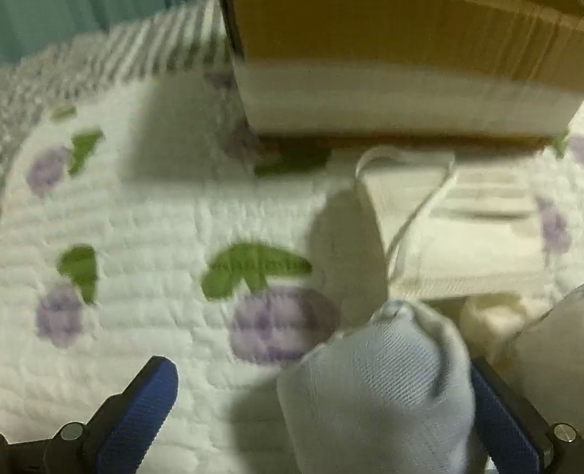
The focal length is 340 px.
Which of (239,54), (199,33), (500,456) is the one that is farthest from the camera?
(199,33)

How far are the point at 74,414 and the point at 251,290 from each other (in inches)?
4.77

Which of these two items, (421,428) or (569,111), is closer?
(421,428)

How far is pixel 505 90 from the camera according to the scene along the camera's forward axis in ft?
0.454

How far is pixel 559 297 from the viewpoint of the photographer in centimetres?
14.0

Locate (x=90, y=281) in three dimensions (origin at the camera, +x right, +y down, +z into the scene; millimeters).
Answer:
(-116, 23, 166)

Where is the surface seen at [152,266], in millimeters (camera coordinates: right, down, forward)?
(-73, 14, 165)

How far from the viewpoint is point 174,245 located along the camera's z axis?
17.0 cm

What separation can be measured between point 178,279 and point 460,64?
0.565 ft

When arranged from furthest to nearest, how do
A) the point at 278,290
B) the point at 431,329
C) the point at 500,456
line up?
the point at 278,290 > the point at 431,329 > the point at 500,456

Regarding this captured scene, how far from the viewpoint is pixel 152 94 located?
0.764 ft

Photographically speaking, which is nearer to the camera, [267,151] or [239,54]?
[239,54]

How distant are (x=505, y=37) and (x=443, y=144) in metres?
0.084

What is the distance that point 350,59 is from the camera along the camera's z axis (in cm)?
13.1

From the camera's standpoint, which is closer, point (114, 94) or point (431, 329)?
point (431, 329)

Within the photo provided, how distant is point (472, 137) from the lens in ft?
0.581

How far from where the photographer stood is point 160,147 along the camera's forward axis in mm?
203

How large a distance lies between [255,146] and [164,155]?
0.190 feet

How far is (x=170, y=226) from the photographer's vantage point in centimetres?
17.5

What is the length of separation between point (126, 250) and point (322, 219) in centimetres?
10.9

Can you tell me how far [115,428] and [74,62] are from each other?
420 millimetres

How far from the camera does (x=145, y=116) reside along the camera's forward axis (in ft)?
0.717

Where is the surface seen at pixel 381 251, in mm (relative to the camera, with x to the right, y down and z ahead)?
(33, 5, 120)
